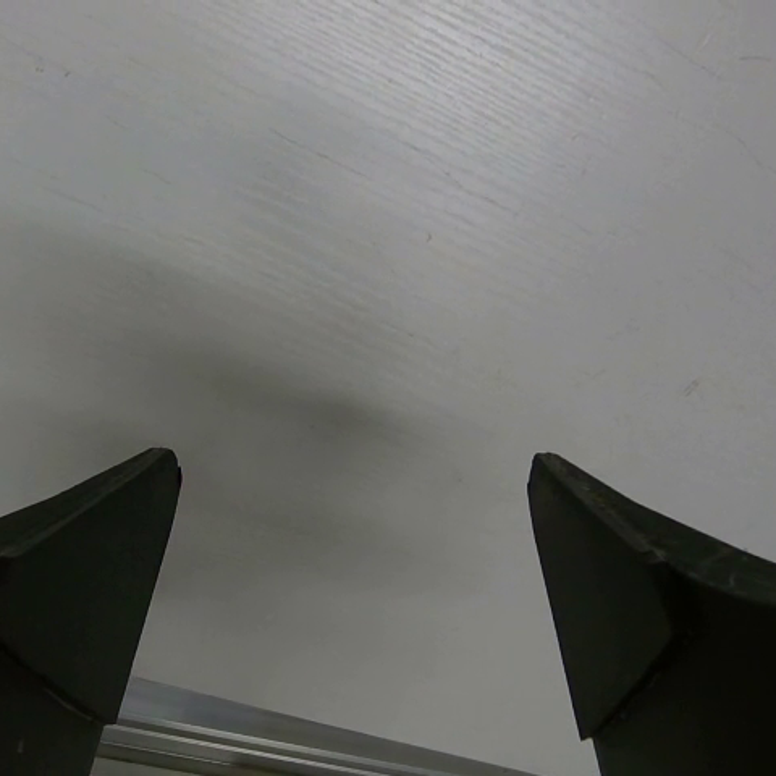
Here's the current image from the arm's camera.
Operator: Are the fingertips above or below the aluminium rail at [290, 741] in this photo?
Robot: above
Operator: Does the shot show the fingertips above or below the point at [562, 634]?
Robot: above
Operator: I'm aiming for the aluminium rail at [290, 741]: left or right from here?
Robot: left
